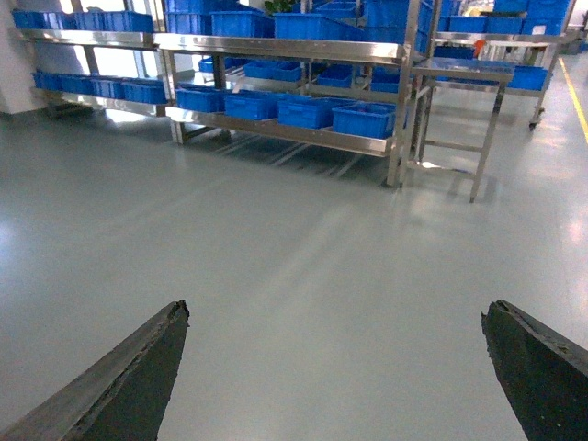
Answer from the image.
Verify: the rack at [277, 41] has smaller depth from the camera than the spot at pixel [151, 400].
No.

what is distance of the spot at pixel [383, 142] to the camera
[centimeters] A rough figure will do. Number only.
230

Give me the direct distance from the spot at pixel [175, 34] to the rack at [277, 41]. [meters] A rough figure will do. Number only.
0.84

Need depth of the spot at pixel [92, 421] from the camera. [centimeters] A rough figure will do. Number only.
6

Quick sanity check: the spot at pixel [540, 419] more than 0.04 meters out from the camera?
Yes.

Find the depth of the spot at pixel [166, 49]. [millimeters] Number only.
2755

